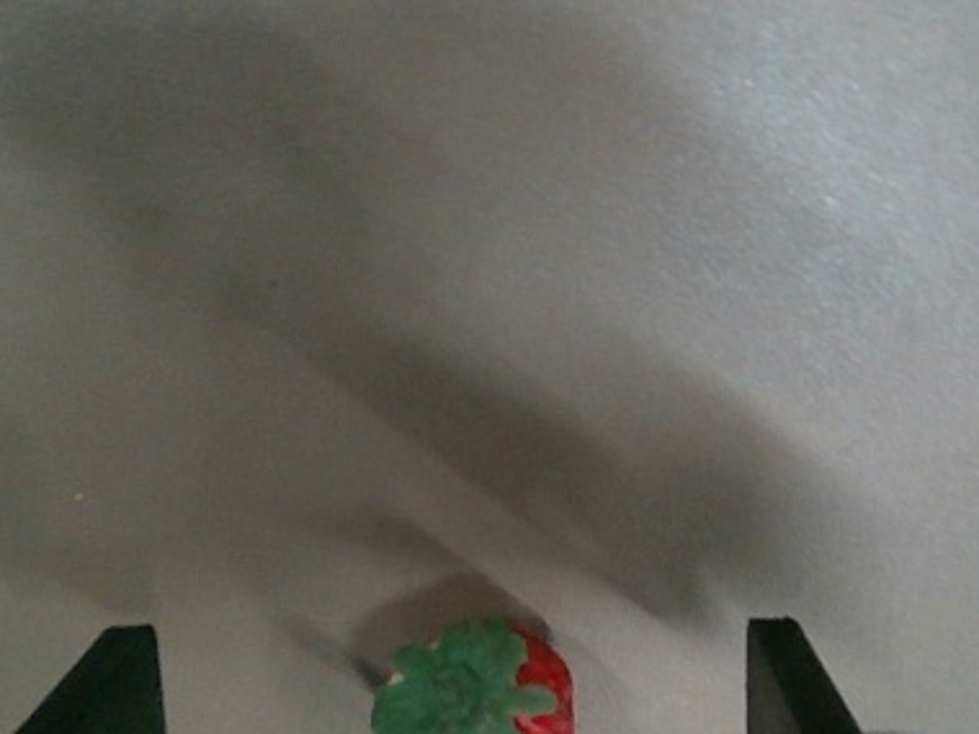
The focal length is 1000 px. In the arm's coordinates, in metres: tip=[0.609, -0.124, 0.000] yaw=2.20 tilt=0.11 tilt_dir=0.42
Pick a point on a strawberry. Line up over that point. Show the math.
Strawberry: at (472, 714)
Where the gripper would land: (456, 644)
Offset right in the image ≈ 0.004 m
Offset up in the image ≈ -0.002 m
Image right, in the arm's axes = (cos(yaw), sin(yaw)) = (cos(2.20), sin(2.20)) = (-0.589, 0.808)
Image up, in the arm's axes = (-sin(yaw), cos(yaw)) = (-0.808, -0.589)
Move = offset right × image right + offset up × image up = 0.004 × (-0.589, 0.808) + (-0.002) × (-0.808, -0.589) = (-0.001, 0.004) m
New position = tip + move = (0.609, -0.124) + (-0.001, 0.004) = (0.608, -0.120) m
Distance to move = √((-0.001)² + 0.004²) = 0.004 m
Lined up to begin with (within 0.02 m)? 0.004 < 0.02, so yes
